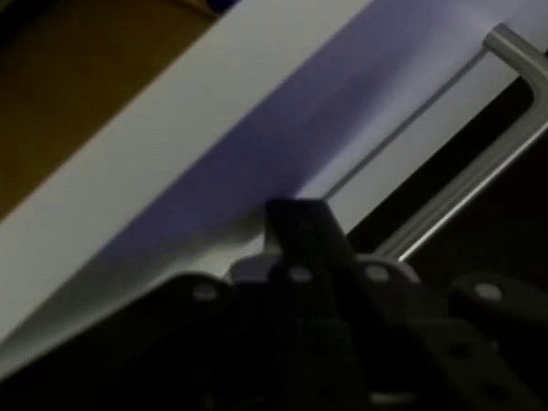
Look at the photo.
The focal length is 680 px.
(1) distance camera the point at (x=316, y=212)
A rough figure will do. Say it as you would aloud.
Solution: One hundred sixty-one millimetres
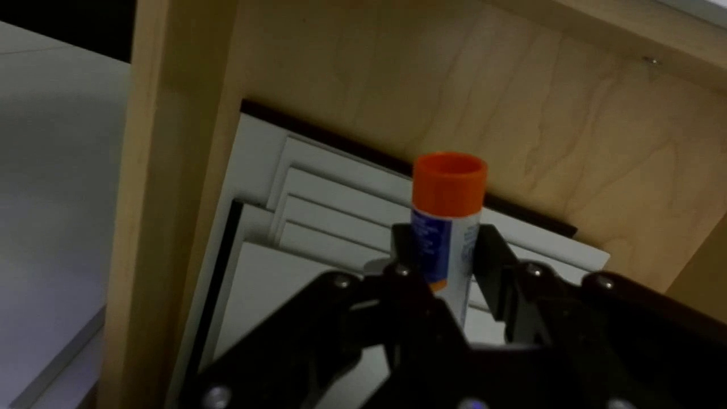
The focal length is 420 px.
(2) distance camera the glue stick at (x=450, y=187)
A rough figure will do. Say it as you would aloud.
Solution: One hundred forty-eight millimetres
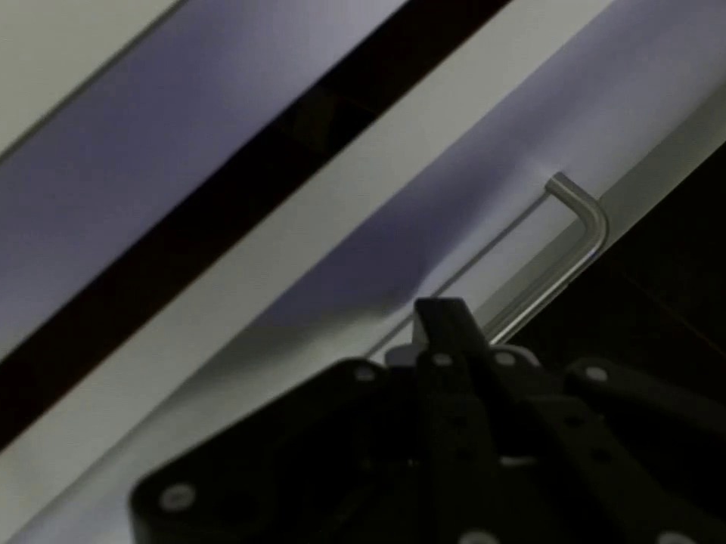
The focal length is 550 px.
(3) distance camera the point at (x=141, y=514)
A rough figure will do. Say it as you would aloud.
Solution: Seventy-nine millimetres
